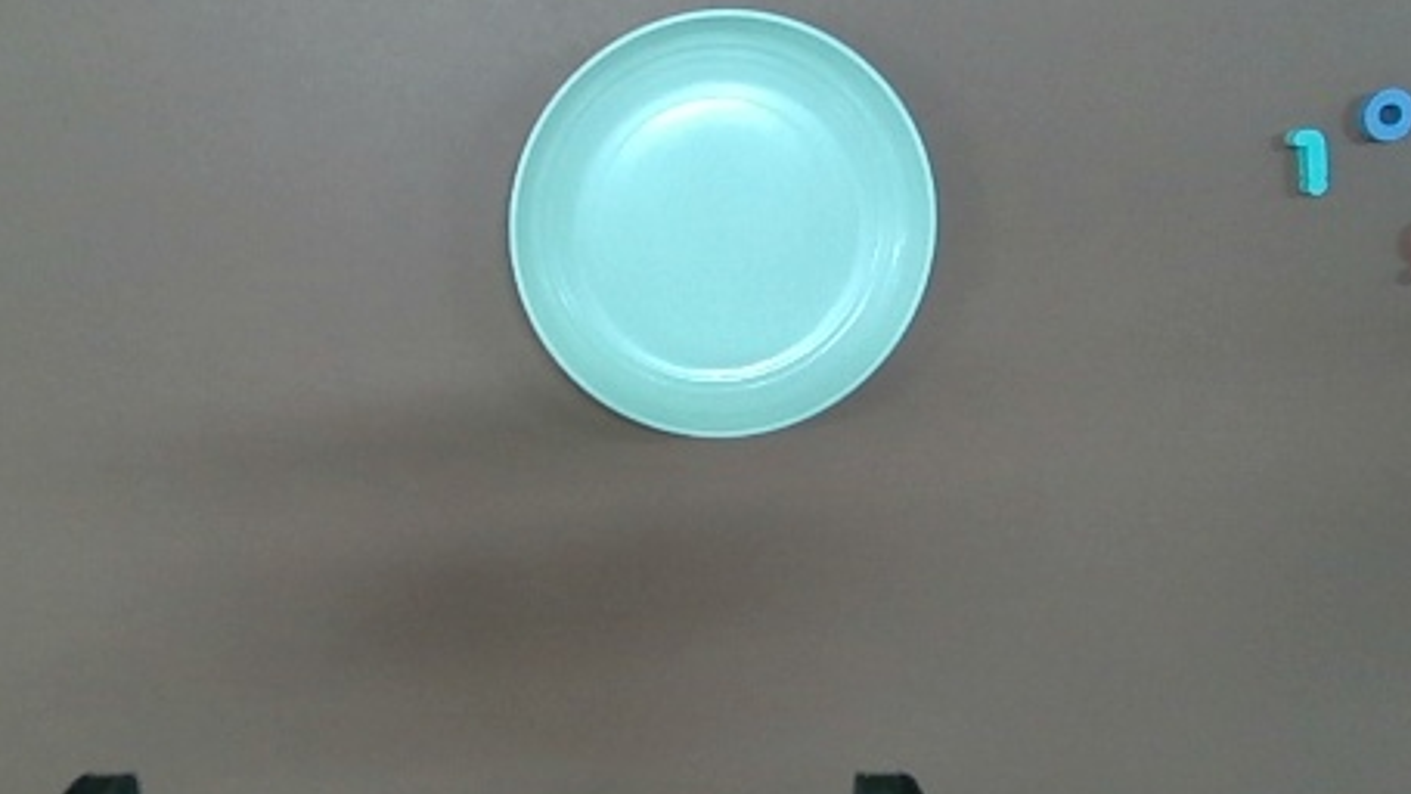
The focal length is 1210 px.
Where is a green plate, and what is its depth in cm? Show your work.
Pixel: (724, 190)
Edges: (571, 376), (873, 73)
Span in pixels = sqrt((873 - 571)^2 + (376 - 73)^2) = 428 px
Actual span: about 19.6 cm
Distance = focal length * actual span / span in pixels = 1210 * 19.6 / 428 = 55.4 cm
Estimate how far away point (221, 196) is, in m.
0.571
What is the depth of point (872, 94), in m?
0.548
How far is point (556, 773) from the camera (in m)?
0.626
